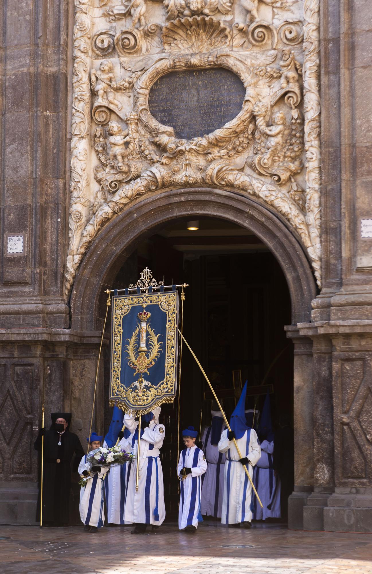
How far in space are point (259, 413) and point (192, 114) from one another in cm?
525

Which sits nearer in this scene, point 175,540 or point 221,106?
point 175,540

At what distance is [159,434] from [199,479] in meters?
0.74

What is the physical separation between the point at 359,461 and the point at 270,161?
4.01 meters

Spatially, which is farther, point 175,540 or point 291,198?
point 291,198

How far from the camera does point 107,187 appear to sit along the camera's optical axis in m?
12.6

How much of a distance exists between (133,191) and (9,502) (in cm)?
443

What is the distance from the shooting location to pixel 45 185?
12758 mm

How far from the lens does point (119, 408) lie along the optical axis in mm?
11617

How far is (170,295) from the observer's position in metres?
11.5

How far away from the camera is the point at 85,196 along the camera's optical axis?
12.7 m

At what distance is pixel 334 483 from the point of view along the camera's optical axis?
11.0 m

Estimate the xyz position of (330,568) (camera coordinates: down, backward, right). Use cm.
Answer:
(246, -799, 126)

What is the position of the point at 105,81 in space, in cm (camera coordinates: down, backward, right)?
(-288, -1281, -113)

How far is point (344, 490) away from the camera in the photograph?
1083 centimetres

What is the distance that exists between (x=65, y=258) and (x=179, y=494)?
3.71 metres

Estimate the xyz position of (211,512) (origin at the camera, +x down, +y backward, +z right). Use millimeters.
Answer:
(3354, -13633, 374)

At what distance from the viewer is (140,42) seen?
42.1ft

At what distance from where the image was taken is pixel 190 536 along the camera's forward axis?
10461mm

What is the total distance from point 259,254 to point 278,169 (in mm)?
7008
